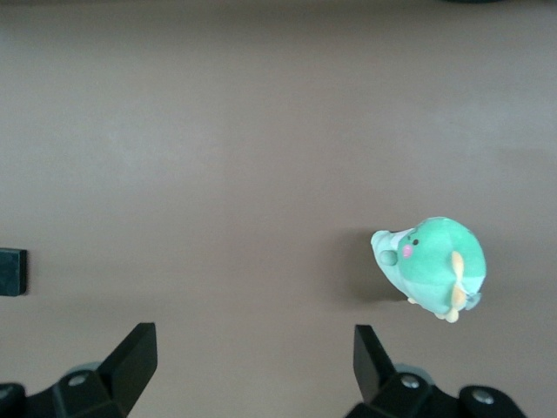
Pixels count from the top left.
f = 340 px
Length of the straight line joining the spot at pixel (123, 182) and the phone located at (12, 271), in mm? Roughly is fine. -> Approximately 253 millimetres
How far is the phone located at (12, 271) from me, looking through this camera, in mm? Roughly is fine. -> Approximately 590 millimetres
Find the distance between the spot at pixel (512, 393) and the camera. I need it in mm. Roughly is fine. -> Approximately 593 millimetres
In the actual world, the spot at pixel (346, 243) is how far from the spot at pixel (296, 77), in mm? Roughly is fine. -> Approximately 295 millimetres
Checking: how far is the spot at pixel (123, 182) from my camera right now, in mm? Roughly is fine. -> Approximately 588 millimetres
